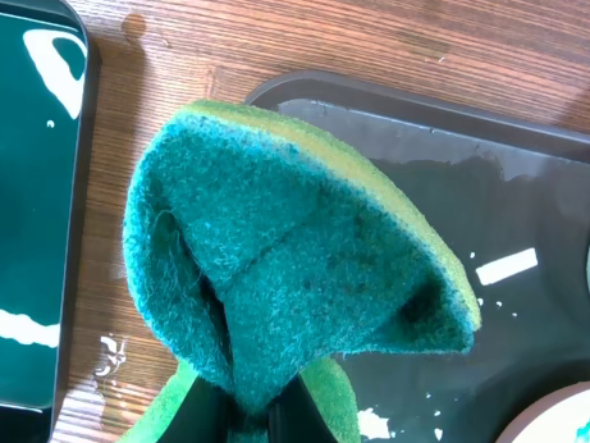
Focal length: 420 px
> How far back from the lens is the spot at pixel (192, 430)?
It's about 2.3 in away.
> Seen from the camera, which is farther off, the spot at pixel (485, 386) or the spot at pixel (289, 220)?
The spot at pixel (485, 386) is farther.
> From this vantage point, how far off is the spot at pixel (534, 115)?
I'd estimate 10.6 in.
